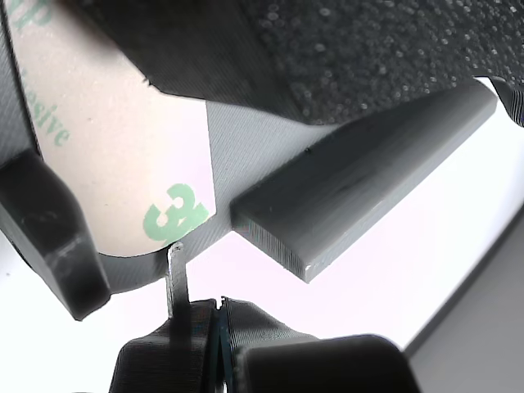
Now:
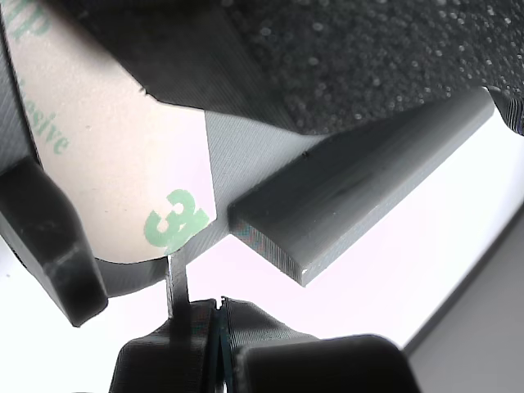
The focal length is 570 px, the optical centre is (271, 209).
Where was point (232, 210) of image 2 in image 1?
[235, 206]
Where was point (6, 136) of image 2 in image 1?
[7, 127]
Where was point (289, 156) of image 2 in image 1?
[291, 152]
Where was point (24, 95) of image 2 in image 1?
[26, 86]
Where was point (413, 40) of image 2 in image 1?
[419, 28]
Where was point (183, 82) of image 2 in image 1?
[188, 70]
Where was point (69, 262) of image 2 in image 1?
[71, 253]
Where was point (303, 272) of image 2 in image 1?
[306, 268]
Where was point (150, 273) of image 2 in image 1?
[151, 271]
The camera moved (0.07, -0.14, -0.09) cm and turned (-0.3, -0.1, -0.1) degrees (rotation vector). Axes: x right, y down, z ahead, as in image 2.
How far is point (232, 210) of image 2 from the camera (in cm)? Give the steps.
Match in image 1: (235, 206)
Lens distortion: small
Without the rotation = (235, 206) rotated by (0.3, 0.1, 0.1) degrees = (236, 203)
Parallax in y = 203 − 210 = -7 px, too small to triangulate
Estimated depth ≈ 11.7 cm
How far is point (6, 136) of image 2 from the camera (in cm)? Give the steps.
Match in image 1: (7, 127)
Lens distortion: too large to triangulate
Estimated depth ≈ 6.9 cm
